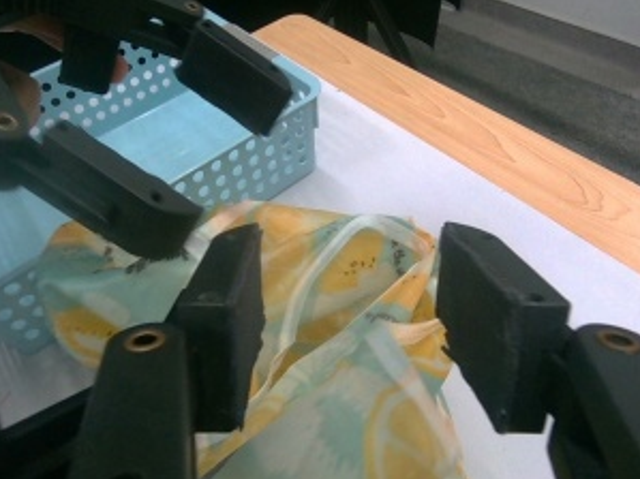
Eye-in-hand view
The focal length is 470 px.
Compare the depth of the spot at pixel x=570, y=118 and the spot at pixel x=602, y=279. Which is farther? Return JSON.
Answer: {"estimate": "spot at pixel x=570, y=118"}
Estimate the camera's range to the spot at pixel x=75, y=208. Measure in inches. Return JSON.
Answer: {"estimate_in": 3.8}
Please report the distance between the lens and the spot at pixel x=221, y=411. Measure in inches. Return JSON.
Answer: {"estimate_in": 2.7}
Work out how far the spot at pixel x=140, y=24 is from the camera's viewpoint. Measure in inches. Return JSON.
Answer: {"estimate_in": 6.3}
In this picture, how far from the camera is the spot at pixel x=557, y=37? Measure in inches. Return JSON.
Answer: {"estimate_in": 63.5}
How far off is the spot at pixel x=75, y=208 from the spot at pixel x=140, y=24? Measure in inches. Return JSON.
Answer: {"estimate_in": 3.7}
